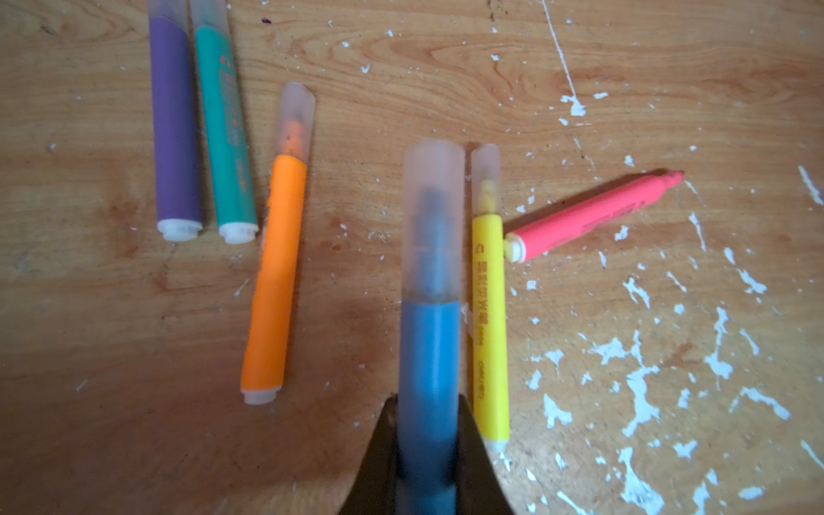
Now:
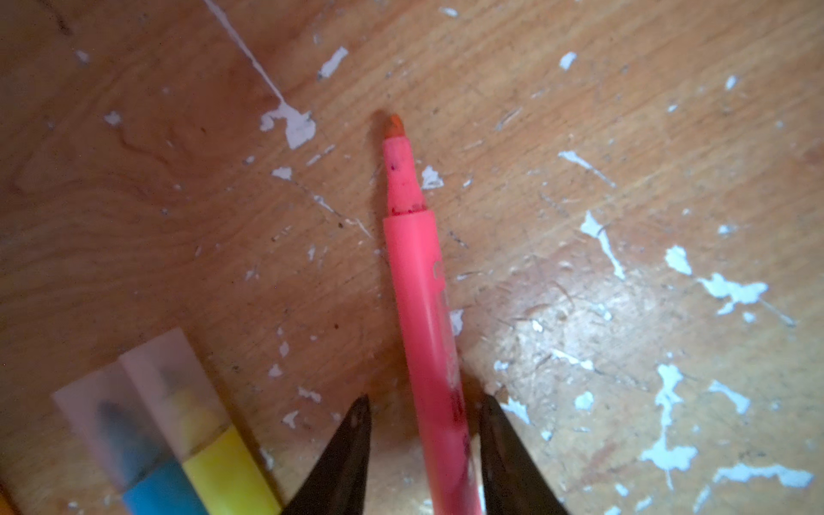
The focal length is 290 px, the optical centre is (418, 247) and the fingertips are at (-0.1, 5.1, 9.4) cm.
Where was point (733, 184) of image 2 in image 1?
[753, 232]
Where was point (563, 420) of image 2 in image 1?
[667, 315]
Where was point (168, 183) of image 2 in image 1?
[507, 95]
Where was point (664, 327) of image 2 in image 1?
[721, 286]
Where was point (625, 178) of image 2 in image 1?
[710, 205]
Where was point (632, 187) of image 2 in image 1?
[713, 211]
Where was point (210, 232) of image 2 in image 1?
[517, 125]
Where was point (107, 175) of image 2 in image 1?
[479, 75]
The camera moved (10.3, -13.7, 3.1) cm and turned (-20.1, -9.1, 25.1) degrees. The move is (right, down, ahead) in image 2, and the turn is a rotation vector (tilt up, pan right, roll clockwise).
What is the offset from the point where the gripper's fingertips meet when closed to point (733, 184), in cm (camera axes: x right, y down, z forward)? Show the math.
Same point in image 1: (753, 232)
Lens distortion: small
Corrected for the turn = (753, 232) rotated by (20.1, 9.1, -25.1) degrees = (900, -133)
Disparity in y = -133 - 184 = -317 px
Pixels from centre = -133 - 247 = -380 px
Depth = (focal length * move down - pixels from centre * move ahead) / disparity = (290 * (-13.7) - (-380) * 3.1) / (-317) = (-3973 - (-1178)) / (-317) = -2795 / (-317) = 8.8 cm
Right of the camera = (x - centre x) * depth / focal length = (733 - 418) * 8.8 / 290 = 9.6 cm
Down from the camera = (y - centre y) * depth / focal length = (184 - 247) * 8.8 / 290 = -1.9 cm
Offset = (right, down, depth) - fingertips = (9.6, -1.9, 8.8) - (-0.1, 5.1, 9.4) = (9.7, -7.0, -0.6) cm
Would closing now pinch that exact spot? no
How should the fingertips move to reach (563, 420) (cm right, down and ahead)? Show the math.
Same point in image 1: (667, 315)
Lens distortion: small
Corrected for the turn = (667, 315) rotated by (20.1, 9.1, -25.1) degrees = (759, 67)
Disparity in y = 67 - 420 = -353 px
Pixels from centre = 67 - 247 = -180 px
Depth = (focal length * move down - pixels from centre * move ahead) / disparity = (290 * (-13.7) - (-180) * 3.1) / (-353) = (-3973 - (-558)) / (-353) = -3415 / (-353) = 9.7 cm
Right of the camera ~ 4.8 cm
Down from the camera ~ 5.4 cm
Offset = (right, down, depth) - fingertips = (4.8, 5.4, 9.7) - (-0.1, 5.1, 9.4) = (4.9, 0.3, 0.3) cm
Would closing now pinch that exact spot? maybe
